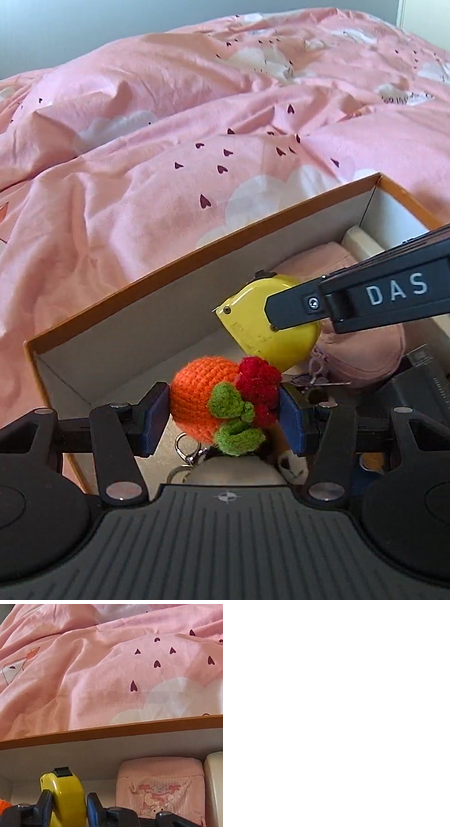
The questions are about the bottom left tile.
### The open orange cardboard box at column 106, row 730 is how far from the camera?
18.9 cm or so.

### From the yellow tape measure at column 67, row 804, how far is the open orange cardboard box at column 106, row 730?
Estimated: 8.0 cm.

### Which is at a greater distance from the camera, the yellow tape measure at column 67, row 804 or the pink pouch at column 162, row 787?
That's the pink pouch.

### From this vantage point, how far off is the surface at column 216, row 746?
Looks like 20.4 cm.

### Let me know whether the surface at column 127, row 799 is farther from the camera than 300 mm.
no

